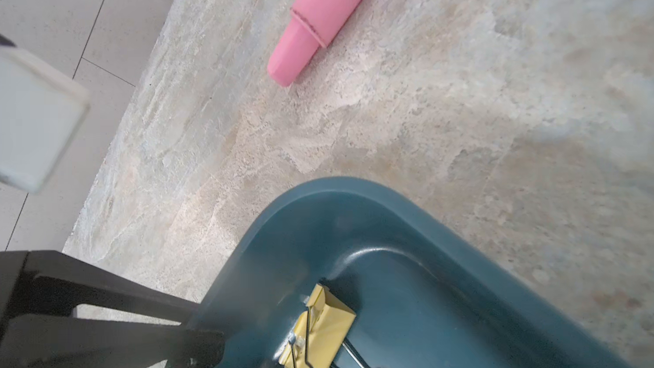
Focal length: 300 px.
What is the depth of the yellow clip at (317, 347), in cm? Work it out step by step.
Real size ~ 2.3 cm
Endpoints: (294, 334), (334, 356)
Size in the image = sqrt((334 - 294)**2 + (356 - 334)**2) = 46 px
Depth = focal length * real size / size in the image = 300 * 2.3 / 46 = 15.0 cm
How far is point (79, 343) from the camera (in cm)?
9.5
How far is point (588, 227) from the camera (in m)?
0.12
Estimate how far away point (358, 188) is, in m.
0.10
